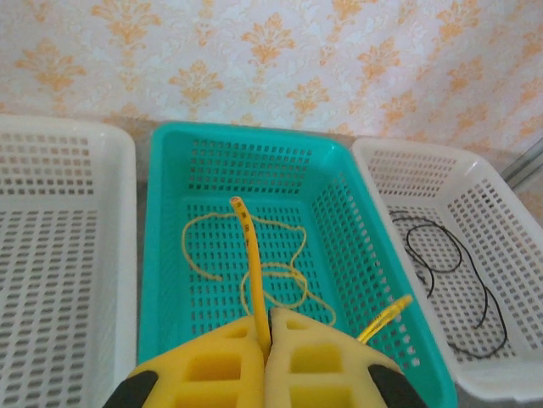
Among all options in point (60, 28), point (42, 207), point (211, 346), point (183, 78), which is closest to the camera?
point (211, 346)

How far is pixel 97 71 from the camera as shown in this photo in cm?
34.4

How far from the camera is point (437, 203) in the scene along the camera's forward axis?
60.2 centimetres

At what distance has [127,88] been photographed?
0.365 meters

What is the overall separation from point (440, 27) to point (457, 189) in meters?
0.293

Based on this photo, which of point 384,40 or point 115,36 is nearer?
point 115,36

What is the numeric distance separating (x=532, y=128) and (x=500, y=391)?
48.2cm

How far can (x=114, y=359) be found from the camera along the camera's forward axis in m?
0.239

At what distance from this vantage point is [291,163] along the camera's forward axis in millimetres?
477

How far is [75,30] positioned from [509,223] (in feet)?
2.005

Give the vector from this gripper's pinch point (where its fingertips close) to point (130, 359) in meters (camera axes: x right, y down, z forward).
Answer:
(-0.100, 0.076, 0.145)

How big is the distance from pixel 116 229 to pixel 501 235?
54.0cm

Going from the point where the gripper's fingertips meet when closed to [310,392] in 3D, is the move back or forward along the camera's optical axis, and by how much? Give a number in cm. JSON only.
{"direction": "back", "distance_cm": 3.6}

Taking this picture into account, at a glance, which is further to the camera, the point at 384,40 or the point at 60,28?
the point at 384,40

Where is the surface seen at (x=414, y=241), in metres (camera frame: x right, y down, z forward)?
(0.235, 0.059, 0.532)

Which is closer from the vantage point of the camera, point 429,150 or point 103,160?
point 103,160

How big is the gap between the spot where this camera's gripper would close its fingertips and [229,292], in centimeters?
31.5

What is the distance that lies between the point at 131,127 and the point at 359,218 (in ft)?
0.991

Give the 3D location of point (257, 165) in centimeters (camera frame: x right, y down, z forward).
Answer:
(-1.4, -5.5, 46.6)

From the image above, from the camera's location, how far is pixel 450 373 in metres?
0.297

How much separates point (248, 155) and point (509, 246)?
41.3cm

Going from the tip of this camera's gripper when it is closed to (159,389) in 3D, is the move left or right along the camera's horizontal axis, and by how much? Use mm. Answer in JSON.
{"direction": "left", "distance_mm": 20}

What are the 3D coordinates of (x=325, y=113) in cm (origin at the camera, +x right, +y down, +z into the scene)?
(7.9, -12.5, 45.6)

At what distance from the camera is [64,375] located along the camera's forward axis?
0.303m

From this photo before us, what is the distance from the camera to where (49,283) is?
349 mm

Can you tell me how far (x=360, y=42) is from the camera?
1.256ft

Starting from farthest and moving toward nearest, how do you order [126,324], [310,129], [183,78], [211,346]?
[310,129]
[183,78]
[126,324]
[211,346]
